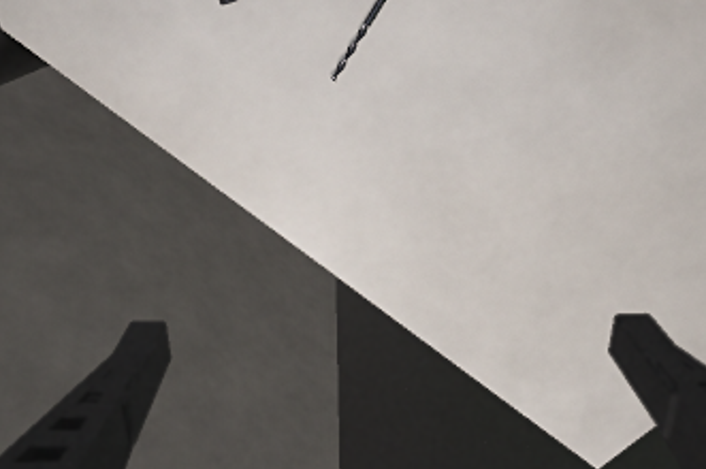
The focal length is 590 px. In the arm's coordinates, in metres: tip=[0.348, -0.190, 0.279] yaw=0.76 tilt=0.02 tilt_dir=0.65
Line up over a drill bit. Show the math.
Drill bit: pixel (367, 22)
Where the gripper would land: (347, 69)
Error right in the image ≈ 0.013 m
Error up in the image ≈ 0.030 m
Image right, in the arm's axes = (cos(yaw), sin(yaw)) = (cos(0.76), sin(0.76)) = (0.725, 0.689)
Image up, in the arm's axes = (-sin(yaw), cos(yaw)) = (-0.689, 0.725)
Move = error right × image right + error up × image up = 0.013 × (0.725, 0.689) + 0.030 × (-0.689, 0.725) = (-0.011, 0.031) m
Goal = tip + move = (0.348, -0.190) + (-0.011, 0.031) = (0.337, -0.159) m
Length of the move = √((-0.011)² + 0.031²) = 0.033 m
Lined up before moving (within 0.02 m)? 0.033 ≥ 0.02, so no
